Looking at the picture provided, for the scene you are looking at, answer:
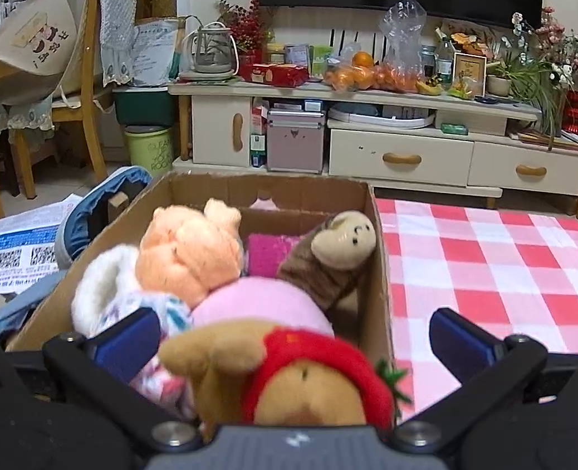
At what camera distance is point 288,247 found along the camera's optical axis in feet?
1.11

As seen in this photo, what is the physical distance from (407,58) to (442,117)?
0.24m

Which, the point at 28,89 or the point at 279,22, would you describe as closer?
the point at 28,89

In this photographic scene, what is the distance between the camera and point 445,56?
132.5cm

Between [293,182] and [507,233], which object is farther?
[507,233]

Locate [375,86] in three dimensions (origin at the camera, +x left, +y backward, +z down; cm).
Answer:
(-28.2, -127.3, -48.0)

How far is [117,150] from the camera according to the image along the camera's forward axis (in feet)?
5.56

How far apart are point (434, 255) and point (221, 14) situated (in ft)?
4.58

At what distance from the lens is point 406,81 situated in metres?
1.24

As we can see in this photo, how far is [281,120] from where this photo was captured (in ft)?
4.30

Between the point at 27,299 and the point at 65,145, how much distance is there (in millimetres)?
1642

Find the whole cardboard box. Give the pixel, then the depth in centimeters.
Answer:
(380,264), 25.3 centimeters

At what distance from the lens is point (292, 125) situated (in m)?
1.31

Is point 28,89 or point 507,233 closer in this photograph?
point 507,233

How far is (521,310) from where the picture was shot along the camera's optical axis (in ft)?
1.13

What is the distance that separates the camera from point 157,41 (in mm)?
1455

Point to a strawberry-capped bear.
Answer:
[299,381]

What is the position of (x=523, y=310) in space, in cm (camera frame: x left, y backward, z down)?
(-22.0, -34.5, 7.5)

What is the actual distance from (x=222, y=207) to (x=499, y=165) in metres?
1.28
